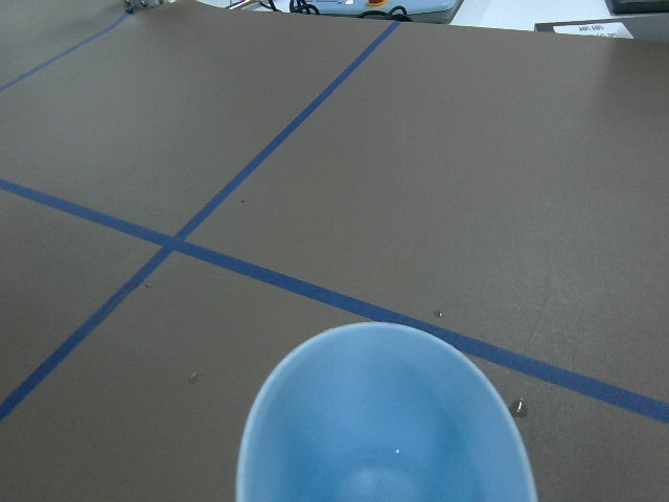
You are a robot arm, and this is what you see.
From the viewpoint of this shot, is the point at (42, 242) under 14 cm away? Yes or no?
No.
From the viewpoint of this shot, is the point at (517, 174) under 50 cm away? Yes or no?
Yes.
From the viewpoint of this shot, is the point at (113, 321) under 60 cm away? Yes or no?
Yes.
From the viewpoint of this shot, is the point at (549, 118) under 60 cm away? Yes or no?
Yes.
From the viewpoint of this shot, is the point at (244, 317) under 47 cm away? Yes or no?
Yes.
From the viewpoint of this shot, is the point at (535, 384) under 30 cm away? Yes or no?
Yes.
